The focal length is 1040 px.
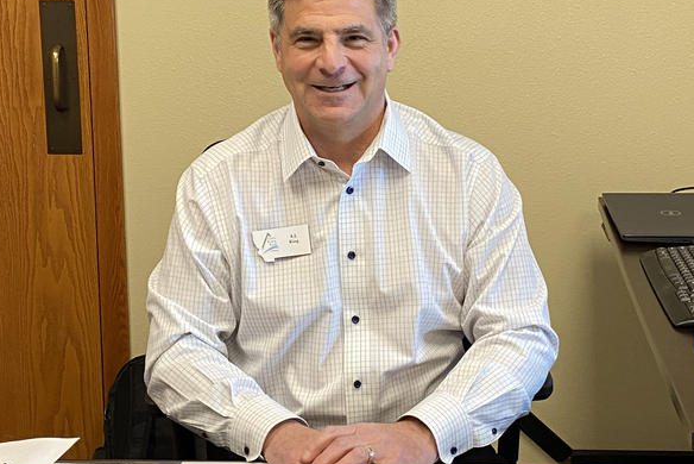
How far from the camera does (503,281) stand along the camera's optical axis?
5.84ft

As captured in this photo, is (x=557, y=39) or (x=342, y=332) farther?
(x=557, y=39)

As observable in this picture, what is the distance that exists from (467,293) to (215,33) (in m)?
1.03

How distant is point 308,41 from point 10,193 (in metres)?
1.17

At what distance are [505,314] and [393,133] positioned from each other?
1.22 ft

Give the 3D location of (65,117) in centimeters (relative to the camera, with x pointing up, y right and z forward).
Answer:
(28, -70, 257)

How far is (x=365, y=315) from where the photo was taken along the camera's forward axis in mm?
1812

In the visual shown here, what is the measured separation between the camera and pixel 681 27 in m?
2.41

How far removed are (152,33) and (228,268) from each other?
3.00ft

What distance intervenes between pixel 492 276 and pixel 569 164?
818mm

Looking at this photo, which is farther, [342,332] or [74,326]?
[74,326]

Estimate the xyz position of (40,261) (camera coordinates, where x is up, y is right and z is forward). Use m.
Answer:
(-0.07, -0.78, 2.65)

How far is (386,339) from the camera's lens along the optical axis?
1.81 meters

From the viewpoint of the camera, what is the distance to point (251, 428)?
1.58 metres

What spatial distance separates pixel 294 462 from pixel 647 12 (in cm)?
151

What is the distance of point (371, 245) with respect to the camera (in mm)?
1809

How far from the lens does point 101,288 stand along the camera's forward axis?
2.66 metres

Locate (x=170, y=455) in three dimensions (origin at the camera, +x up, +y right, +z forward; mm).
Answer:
(-431, -342, 2008)

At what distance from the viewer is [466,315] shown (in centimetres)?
181

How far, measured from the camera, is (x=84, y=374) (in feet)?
8.91

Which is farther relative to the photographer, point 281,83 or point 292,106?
point 281,83
